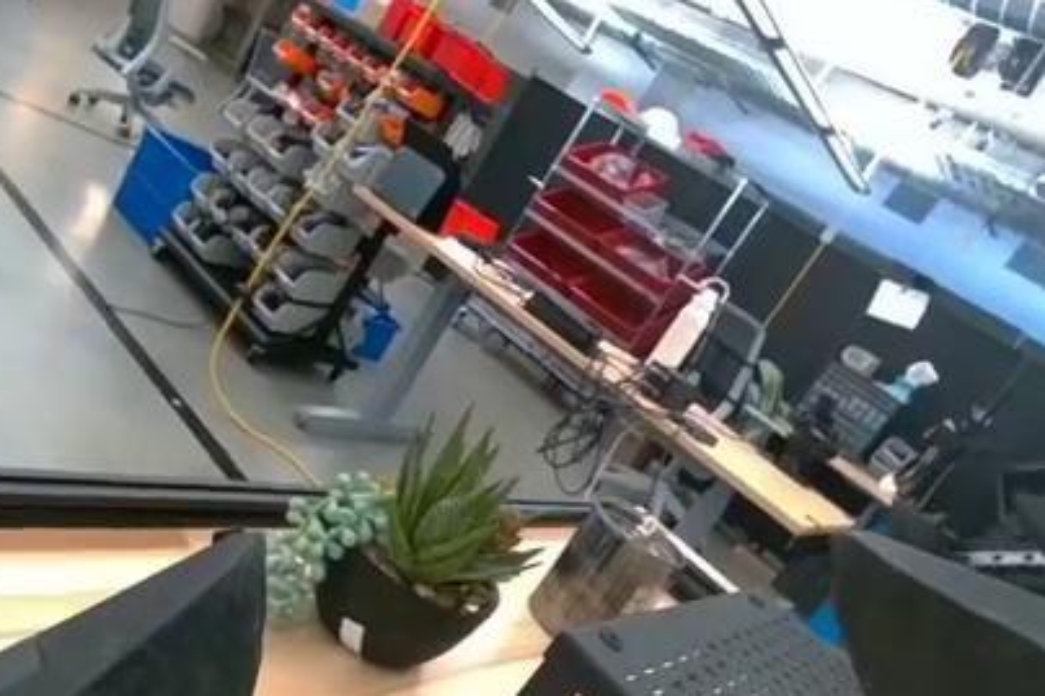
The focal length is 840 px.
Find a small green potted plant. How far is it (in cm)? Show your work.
Position in the image: (407, 591)
Edge pixels: (368, 657), (490, 475)
Size in pixels = sqrt((490 - 368)^2 + (657 - 475)^2) = 219 px
Real size: about 11.7 cm
Depth = focal length * real size / size in pixels = 840 * 11.7 / 219 = 44.9 cm
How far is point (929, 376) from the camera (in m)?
4.02
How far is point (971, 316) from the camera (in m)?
4.01
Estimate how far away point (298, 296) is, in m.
3.26
